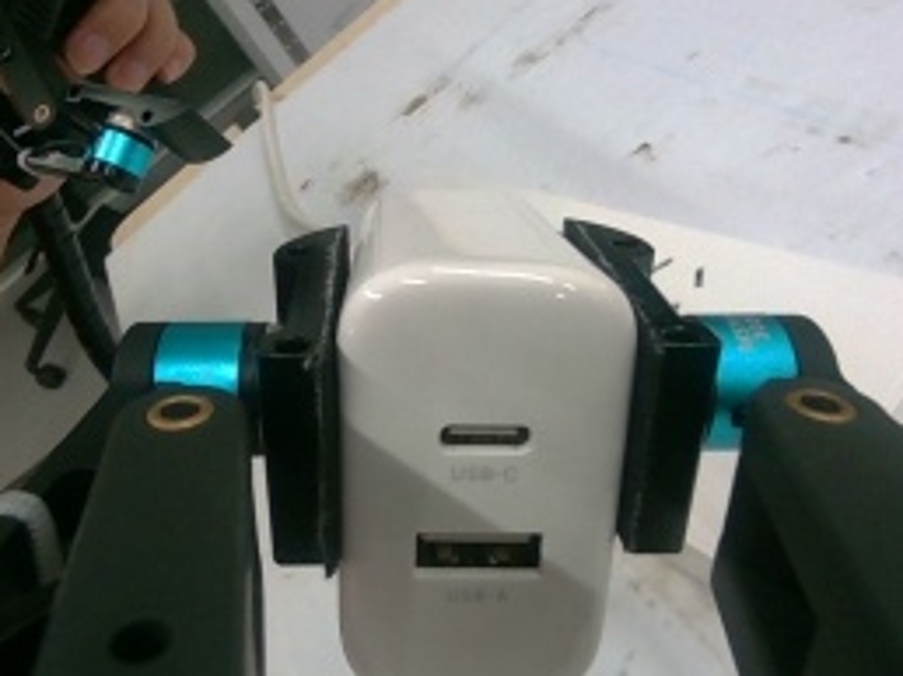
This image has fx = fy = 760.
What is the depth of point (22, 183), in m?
0.231
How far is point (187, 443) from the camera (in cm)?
6.8
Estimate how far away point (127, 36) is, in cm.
24.8
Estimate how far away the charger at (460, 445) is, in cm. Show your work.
Physical size ~ 3.1 cm
Edge pixels: (346, 444), (626, 448)
Apparent size = sqrt((626 - 346)**2 + (448 - 444)**2) = 280 px
Distance from the camera = focal length * physical size / apparent size = 760 * 3.1 / 280 = 8.4 cm
